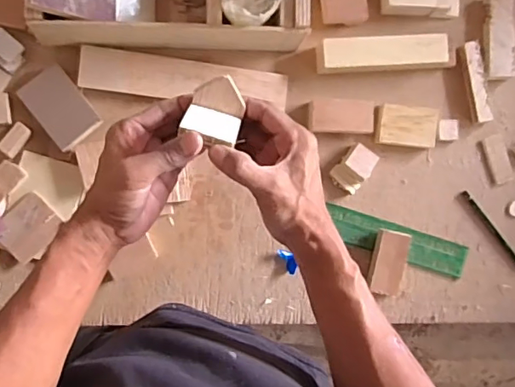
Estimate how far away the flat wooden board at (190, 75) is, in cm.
65.4
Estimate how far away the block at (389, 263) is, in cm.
68.6
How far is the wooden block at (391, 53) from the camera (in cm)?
67.2
